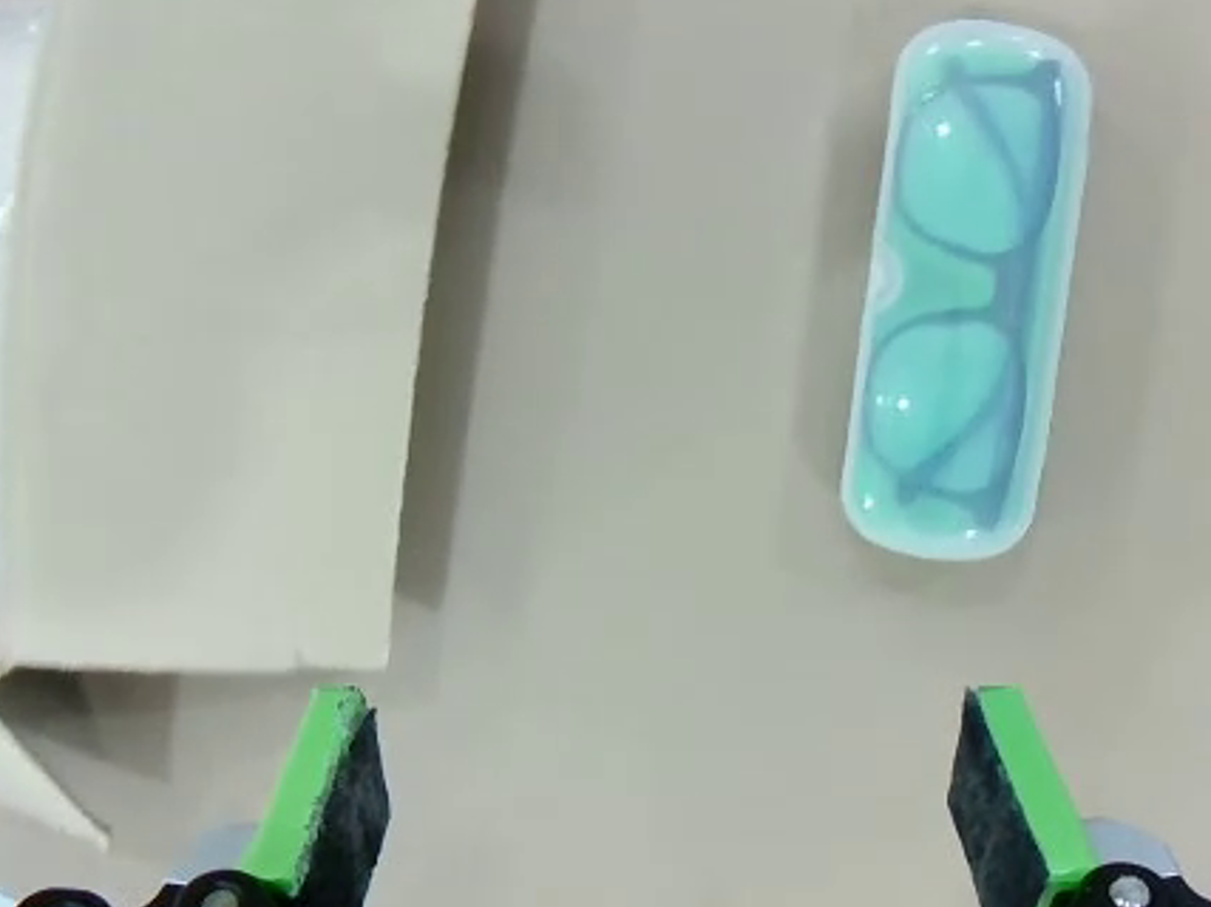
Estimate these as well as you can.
Query: Counting pixel columns from the left edge, does the mint green case near x=982, y=177 come before the middle column?
Result: no
Query: Which way does the mint green case near x=982, y=177 travel if it's shoved outward, away from the photo's middle, right or left?
Result: right
